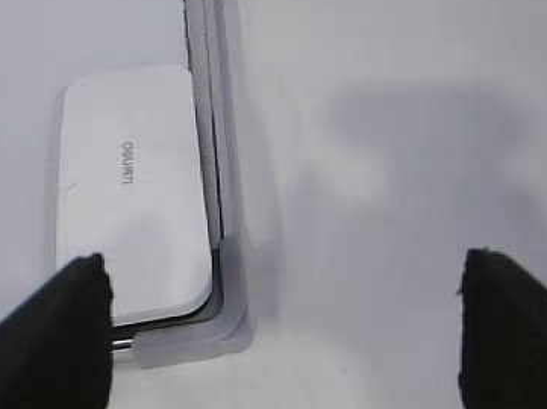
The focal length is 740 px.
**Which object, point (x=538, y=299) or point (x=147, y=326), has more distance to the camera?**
Point (x=147, y=326) is more distant.

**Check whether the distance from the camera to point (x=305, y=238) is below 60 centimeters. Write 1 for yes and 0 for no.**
1

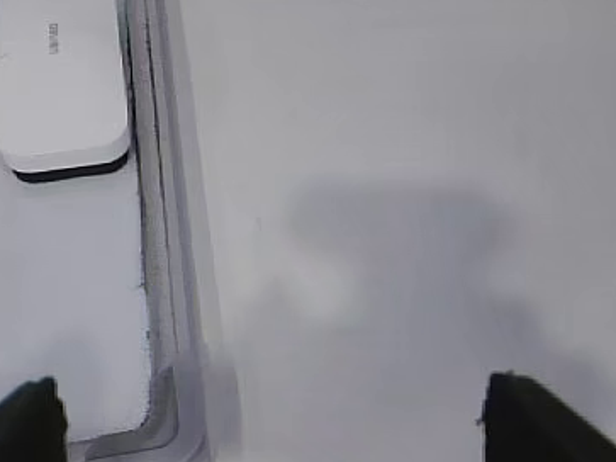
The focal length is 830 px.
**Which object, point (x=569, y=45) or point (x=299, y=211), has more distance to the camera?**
Point (x=569, y=45) is more distant.

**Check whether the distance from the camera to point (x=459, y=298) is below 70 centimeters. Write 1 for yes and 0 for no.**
1

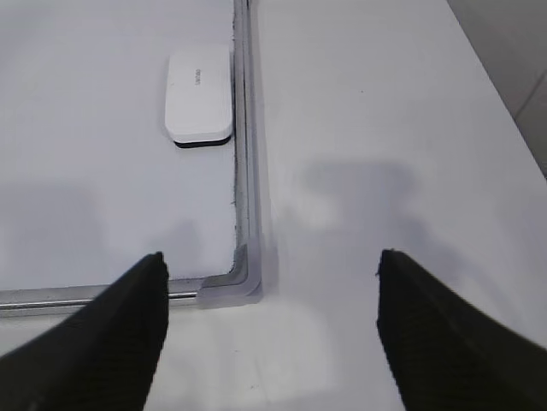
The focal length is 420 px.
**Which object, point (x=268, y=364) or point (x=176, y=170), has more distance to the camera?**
Point (x=176, y=170) is more distant.

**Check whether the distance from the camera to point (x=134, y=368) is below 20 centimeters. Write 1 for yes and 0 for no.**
1

